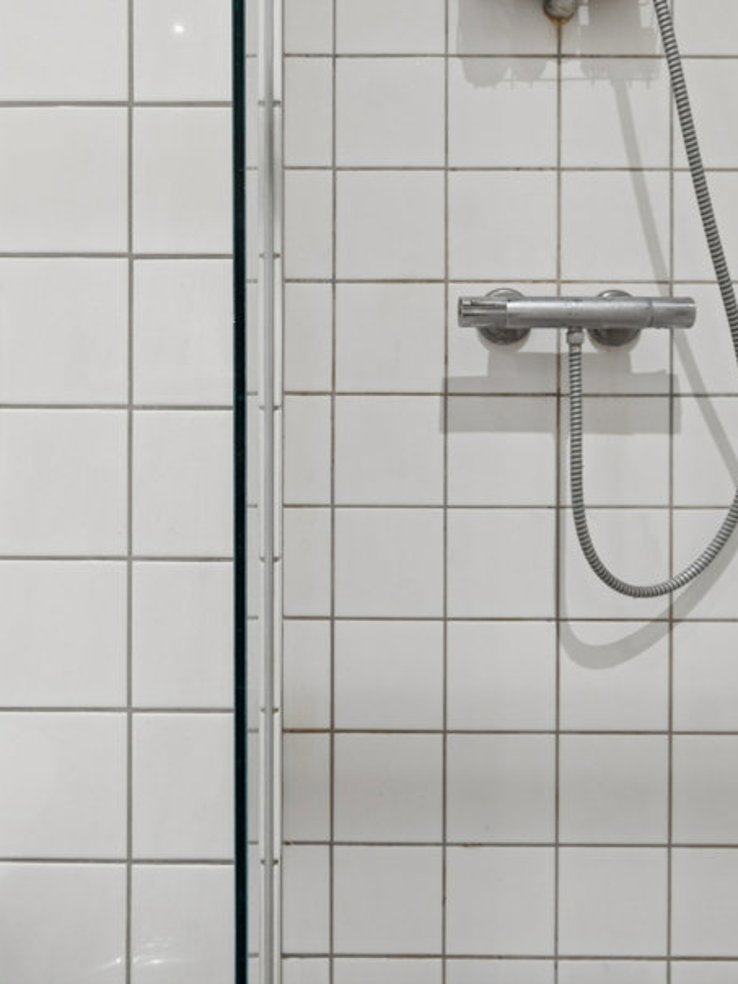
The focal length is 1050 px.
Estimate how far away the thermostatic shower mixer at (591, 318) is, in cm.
137.8
